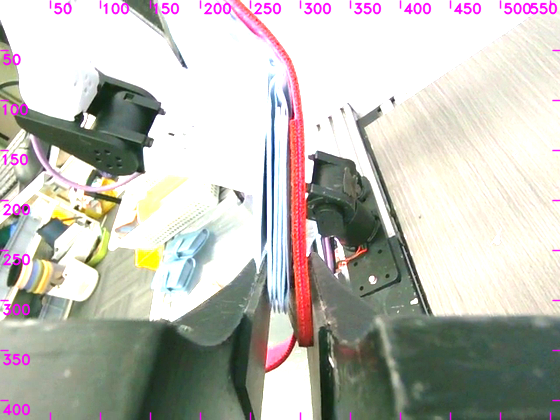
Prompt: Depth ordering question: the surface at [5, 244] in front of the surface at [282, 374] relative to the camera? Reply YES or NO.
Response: NO

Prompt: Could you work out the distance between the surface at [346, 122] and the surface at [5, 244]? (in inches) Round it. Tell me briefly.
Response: I get 150 inches.

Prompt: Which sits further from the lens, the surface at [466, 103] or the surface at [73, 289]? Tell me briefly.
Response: That would be the surface at [73, 289].

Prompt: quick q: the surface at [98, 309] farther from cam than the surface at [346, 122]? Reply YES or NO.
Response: YES

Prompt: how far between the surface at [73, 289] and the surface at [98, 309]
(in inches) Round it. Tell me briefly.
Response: approx 14 inches

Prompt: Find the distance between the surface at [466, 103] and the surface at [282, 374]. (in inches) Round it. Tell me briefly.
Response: Approximately 19 inches.

